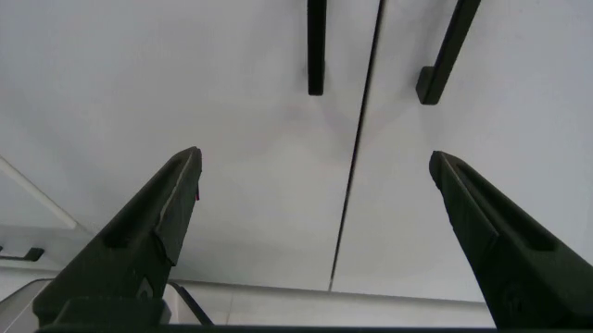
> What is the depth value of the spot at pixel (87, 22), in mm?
217
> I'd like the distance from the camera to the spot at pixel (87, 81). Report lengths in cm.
26.2
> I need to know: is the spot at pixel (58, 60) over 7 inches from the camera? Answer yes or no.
Yes
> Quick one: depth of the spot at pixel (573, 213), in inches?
12.1
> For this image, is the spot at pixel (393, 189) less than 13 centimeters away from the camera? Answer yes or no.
No
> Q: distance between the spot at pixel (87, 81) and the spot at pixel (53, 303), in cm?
26.1
